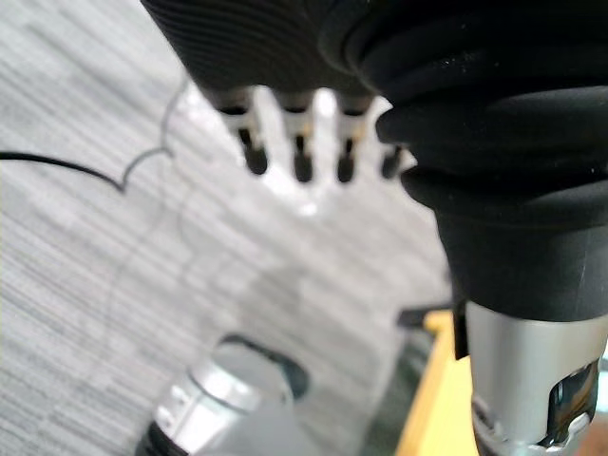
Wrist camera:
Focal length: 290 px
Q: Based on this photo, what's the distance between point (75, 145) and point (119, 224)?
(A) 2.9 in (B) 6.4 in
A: B
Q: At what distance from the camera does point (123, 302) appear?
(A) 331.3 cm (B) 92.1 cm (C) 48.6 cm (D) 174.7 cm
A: C
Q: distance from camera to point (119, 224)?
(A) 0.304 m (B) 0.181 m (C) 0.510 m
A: C
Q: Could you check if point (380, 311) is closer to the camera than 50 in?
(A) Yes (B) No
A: A
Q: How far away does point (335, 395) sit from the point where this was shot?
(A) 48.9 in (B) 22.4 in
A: B
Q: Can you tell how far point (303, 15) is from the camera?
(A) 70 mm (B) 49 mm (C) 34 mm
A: A
